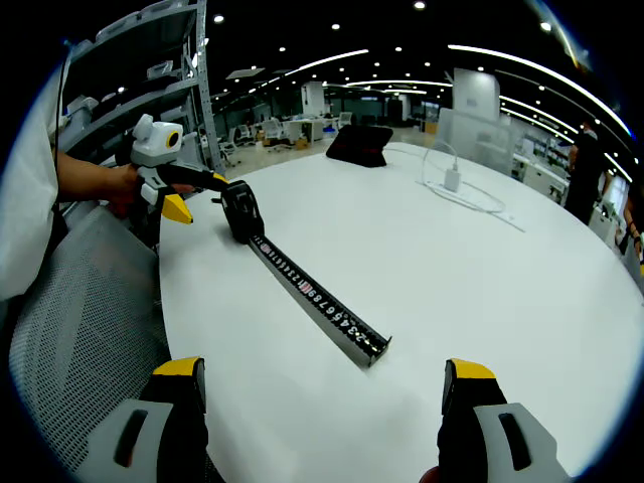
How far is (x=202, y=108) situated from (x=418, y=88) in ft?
19.692

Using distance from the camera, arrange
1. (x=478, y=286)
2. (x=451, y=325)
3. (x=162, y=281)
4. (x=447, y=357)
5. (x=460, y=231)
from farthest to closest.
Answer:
(x=460, y=231) > (x=162, y=281) > (x=478, y=286) > (x=451, y=325) > (x=447, y=357)

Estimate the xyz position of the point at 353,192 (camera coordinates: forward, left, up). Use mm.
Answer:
(423, -59, 130)

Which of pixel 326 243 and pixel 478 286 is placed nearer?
pixel 478 286

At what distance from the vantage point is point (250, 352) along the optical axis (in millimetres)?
173

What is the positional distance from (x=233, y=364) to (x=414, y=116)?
649.1 centimetres

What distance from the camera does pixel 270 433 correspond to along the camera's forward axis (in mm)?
116

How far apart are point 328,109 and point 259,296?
242.82 inches

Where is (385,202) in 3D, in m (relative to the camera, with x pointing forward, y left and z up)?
(0.385, -0.116, 0.100)

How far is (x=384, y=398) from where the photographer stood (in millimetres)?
135

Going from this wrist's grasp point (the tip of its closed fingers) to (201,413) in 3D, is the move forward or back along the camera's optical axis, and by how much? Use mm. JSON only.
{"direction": "back", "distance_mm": 73}

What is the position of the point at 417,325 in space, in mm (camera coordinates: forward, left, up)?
(186, -90, -68)

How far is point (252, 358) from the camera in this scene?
0.168 meters

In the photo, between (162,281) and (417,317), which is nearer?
(417,317)

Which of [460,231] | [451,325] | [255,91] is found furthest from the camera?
[255,91]

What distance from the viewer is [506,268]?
0.757 ft

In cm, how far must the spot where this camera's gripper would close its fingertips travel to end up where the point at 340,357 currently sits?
5.1

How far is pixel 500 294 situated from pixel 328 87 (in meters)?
6.461

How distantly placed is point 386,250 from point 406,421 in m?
0.209

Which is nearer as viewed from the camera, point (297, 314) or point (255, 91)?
point (297, 314)

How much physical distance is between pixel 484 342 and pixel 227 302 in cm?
28.0

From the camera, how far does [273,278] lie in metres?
0.248

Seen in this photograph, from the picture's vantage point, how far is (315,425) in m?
0.122

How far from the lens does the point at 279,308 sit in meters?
0.213

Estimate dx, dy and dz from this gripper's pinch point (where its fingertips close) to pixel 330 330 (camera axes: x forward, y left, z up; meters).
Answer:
(0.059, -0.001, -0.006)

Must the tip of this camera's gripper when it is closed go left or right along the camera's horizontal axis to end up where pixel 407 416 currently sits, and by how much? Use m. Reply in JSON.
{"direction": "right", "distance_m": 0.059}

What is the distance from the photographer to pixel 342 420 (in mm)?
125
